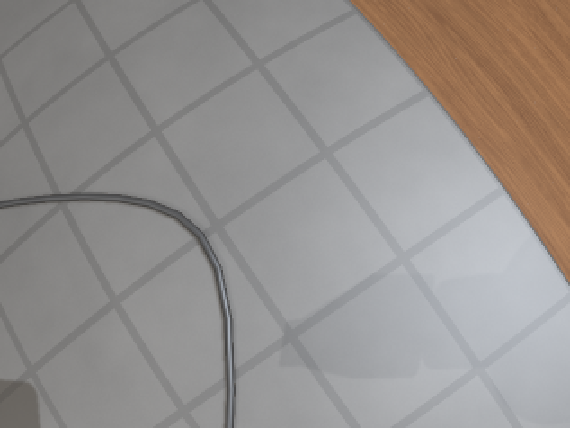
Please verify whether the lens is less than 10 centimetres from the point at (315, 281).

no

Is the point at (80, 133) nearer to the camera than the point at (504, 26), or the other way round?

point at (80, 133)

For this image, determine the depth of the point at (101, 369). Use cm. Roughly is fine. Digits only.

20

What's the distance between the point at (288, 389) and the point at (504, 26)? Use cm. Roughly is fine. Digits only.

108

